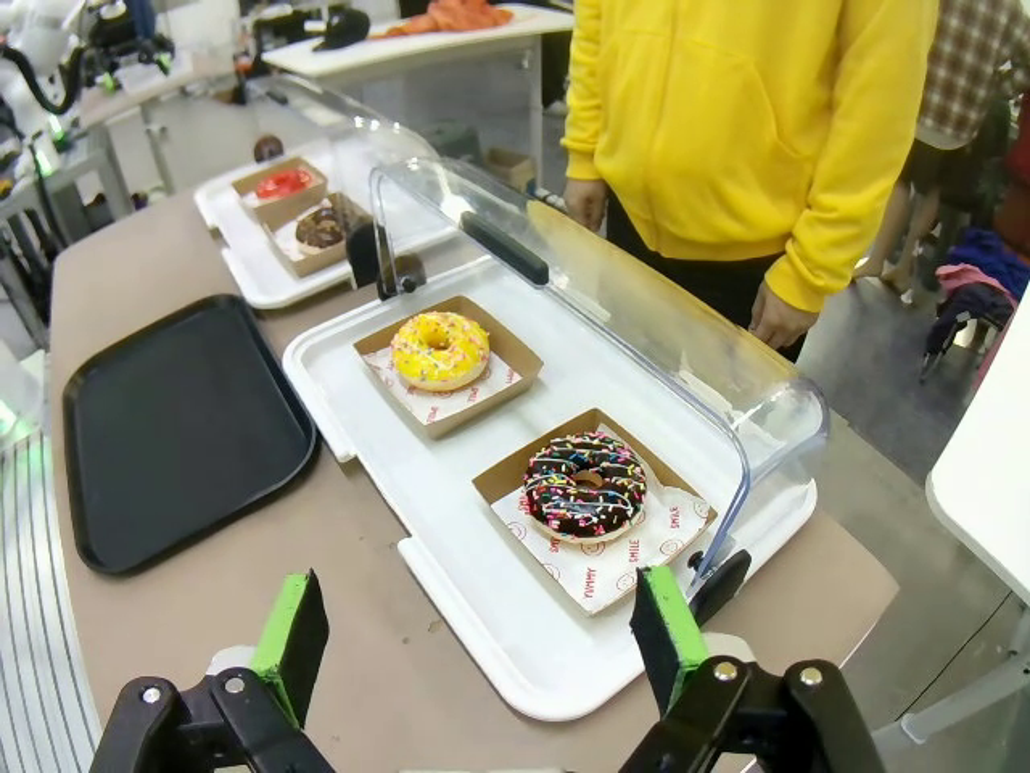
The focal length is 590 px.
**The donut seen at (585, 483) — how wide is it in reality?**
approx. 92 millimetres

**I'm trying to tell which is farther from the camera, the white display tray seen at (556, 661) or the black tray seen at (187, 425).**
the black tray

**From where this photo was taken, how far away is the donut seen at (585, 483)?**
approx. 452 millimetres

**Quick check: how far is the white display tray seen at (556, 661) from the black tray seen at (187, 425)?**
approx. 439 millimetres

